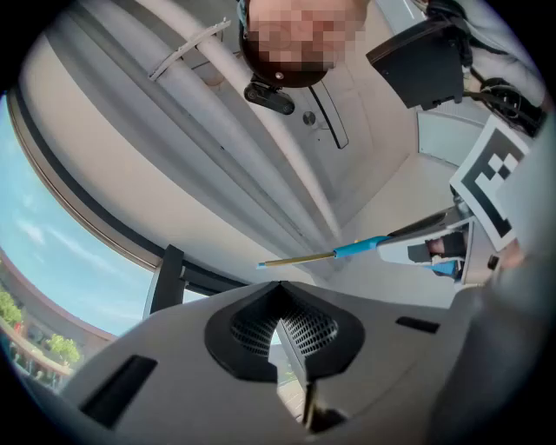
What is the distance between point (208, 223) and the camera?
0.478 metres

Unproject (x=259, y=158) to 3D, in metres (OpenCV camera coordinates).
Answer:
(-0.088, -0.303, 0.578)

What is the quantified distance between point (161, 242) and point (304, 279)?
3.172 feet

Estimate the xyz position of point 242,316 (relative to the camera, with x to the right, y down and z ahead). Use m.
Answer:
(-0.021, 0.056, 0.067)

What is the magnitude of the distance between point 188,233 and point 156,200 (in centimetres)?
17.2

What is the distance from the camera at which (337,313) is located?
0.197ft

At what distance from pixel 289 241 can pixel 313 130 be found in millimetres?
1411

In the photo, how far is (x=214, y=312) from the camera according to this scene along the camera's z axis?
60mm

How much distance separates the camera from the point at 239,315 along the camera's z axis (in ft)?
0.211

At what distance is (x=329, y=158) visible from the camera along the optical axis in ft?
5.286

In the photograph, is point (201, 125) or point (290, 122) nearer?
point (201, 125)

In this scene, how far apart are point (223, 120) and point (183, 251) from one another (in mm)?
585

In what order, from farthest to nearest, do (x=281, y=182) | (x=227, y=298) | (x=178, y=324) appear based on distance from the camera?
(x=281, y=182) > (x=227, y=298) > (x=178, y=324)

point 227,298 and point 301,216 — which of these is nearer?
point 227,298

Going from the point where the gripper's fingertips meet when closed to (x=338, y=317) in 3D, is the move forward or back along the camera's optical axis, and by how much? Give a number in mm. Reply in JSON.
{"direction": "back", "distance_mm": 53}

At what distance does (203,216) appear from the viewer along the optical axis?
1.496 feet

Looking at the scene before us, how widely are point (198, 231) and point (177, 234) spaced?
87mm

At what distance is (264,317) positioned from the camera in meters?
0.086

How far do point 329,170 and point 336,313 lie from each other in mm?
1960

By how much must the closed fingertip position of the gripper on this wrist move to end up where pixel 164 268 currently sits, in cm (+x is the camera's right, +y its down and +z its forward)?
(-40.4, 10.5, 25.1)

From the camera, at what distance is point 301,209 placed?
2.740 ft

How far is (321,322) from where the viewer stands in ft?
0.209

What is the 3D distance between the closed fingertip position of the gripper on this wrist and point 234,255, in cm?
55.8

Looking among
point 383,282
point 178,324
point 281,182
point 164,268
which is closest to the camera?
point 178,324

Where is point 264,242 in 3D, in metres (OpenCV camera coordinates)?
(-0.067, 0.096, 0.646)

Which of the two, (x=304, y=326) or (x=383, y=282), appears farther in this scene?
(x=383, y=282)

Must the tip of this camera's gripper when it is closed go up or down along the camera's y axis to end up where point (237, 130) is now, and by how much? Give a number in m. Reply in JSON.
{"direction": "up", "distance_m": 0.452}
